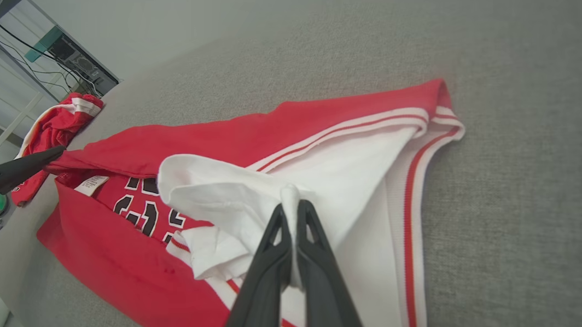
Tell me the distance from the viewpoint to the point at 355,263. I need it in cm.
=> Looks like 11.2 cm.
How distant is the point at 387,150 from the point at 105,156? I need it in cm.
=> The distance is about 29.6 cm.
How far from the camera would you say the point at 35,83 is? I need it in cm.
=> I'd say 151.6 cm.
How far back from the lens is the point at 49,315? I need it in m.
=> About 0.231 m from the camera.
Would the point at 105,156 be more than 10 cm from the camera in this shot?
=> Yes.
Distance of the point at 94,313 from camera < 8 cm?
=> No.
